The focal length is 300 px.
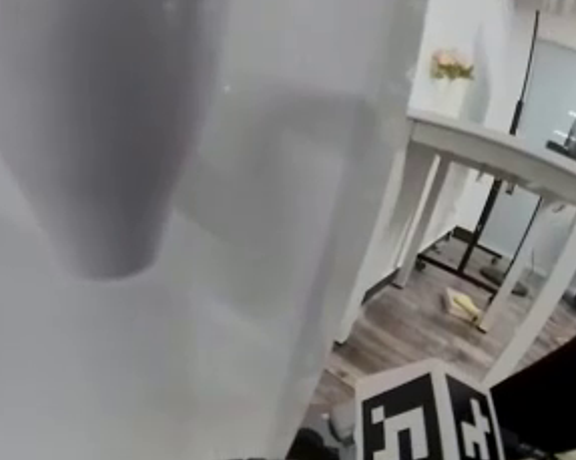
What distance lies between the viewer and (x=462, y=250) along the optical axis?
2.717 m

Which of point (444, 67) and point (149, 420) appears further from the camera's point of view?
point (444, 67)

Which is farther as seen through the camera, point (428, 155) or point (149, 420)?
point (428, 155)

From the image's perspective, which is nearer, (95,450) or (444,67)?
(95,450)

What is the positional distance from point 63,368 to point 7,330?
0.064 feet

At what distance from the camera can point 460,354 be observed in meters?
1.104

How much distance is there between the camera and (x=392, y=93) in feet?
0.293

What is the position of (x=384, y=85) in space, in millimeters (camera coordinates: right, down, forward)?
(28, -42, 87)

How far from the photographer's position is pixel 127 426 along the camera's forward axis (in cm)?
7.9

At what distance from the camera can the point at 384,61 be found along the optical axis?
0.084 meters

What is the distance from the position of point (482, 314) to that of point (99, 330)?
171.2cm

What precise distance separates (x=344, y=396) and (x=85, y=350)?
33.14 inches

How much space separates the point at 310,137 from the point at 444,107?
1258 millimetres

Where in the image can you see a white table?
(502, 155)

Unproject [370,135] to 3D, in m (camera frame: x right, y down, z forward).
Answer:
(0.024, -0.028, 0.091)

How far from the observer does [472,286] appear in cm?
187.9

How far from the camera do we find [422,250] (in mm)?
2048

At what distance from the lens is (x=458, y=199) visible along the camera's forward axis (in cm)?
268.8
